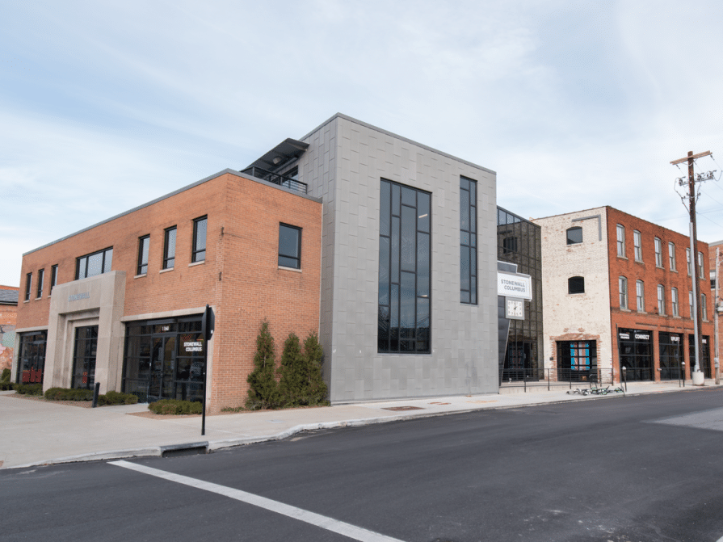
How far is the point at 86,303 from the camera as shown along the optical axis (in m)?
23.0

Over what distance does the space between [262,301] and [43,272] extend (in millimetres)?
18355

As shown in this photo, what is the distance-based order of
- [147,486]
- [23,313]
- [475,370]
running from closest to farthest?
[147,486], [475,370], [23,313]

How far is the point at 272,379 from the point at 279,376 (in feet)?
1.43

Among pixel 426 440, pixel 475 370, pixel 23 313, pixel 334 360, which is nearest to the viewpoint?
pixel 426 440

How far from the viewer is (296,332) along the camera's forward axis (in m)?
18.7

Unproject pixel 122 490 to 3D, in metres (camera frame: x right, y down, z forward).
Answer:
(-3.15, 2.90, 7.26)

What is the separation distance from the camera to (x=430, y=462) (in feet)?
28.8

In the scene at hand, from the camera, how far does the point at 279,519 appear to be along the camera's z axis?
5765mm

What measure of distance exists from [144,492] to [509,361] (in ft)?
91.9

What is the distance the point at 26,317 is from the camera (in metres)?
30.3

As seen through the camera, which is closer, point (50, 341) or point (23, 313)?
point (50, 341)

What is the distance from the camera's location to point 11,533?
18.1 ft

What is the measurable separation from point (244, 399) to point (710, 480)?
12822mm

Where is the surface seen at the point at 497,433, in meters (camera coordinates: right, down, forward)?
(3.05, 3.65, 12.03)

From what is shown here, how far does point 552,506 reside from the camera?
20.4 feet

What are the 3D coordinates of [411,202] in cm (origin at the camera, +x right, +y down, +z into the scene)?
(204, -278, 2185)

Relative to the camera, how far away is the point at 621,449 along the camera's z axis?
9812mm

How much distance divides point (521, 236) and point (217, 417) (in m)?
26.2

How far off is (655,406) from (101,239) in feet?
76.2

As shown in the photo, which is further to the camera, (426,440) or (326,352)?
(326,352)

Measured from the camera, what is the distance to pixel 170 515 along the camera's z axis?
6.00 metres

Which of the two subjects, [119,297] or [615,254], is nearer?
[119,297]
